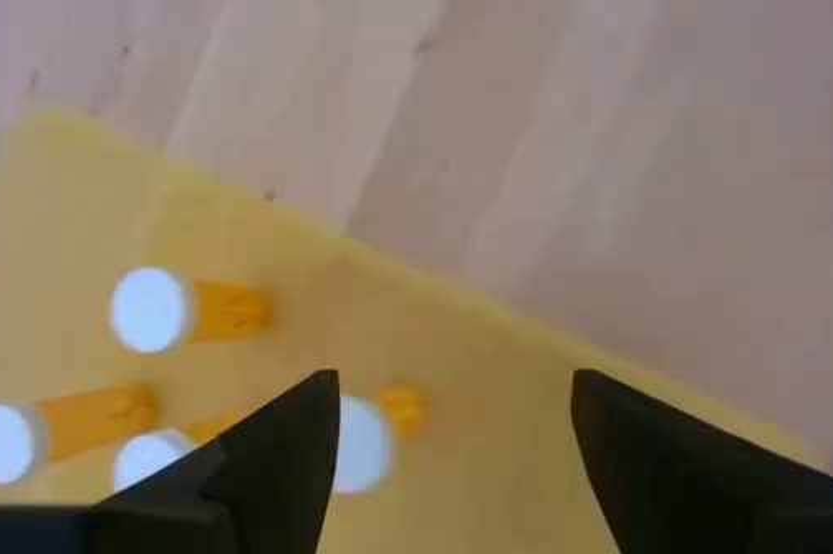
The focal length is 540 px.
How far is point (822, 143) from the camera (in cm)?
17.8
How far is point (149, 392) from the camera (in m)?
0.233
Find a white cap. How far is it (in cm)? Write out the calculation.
Location: (153, 306)
Opposite edges: (152, 268), (152, 351)
Apparent span = 351 − 268 = 83 px
Physical span ≈ 2.5 cm
Depth = focal length × physical span ÷ apparent span = 540 × 2.5 ÷ 83 = 16.3 cm
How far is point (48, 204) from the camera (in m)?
0.247
